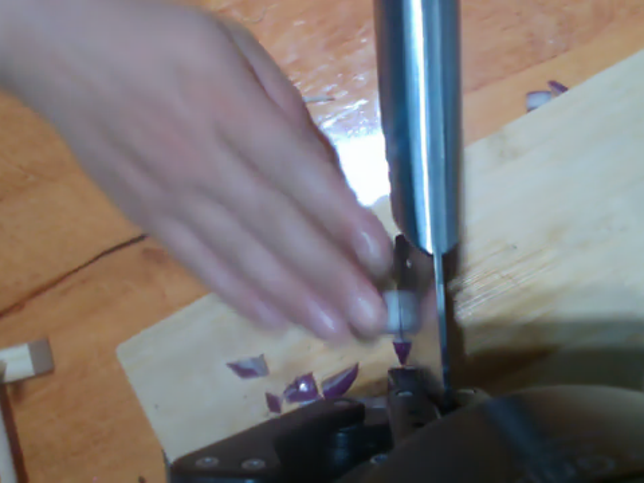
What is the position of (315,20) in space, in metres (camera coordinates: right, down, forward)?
(-0.003, -0.125, 0.345)

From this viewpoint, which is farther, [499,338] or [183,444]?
[183,444]

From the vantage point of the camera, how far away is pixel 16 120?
374 mm

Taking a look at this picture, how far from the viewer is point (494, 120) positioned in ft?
1.080

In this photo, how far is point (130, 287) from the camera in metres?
0.361

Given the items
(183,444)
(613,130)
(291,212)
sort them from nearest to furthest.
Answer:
(291,212), (613,130), (183,444)

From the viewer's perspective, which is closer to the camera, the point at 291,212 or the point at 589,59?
the point at 291,212

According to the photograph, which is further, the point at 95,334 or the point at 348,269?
the point at 95,334

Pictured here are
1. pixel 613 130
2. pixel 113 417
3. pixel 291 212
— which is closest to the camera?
pixel 291 212

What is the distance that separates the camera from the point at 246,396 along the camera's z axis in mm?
331

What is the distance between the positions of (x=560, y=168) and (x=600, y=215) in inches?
1.19

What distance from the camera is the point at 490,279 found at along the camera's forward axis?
0.311 m

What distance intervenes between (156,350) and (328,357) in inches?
3.86

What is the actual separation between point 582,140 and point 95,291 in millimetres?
285

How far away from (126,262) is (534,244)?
0.231 meters

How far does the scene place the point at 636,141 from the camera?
0.302 metres

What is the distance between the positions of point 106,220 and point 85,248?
2.2 centimetres

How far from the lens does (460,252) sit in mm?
314

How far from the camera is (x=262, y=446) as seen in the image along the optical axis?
115mm

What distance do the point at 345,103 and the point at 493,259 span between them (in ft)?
0.387

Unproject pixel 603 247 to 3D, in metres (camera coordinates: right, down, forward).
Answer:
(0.139, 0.003, 0.303)

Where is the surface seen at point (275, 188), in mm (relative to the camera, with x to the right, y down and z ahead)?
(-18, -20, 231)

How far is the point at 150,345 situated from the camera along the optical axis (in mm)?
341
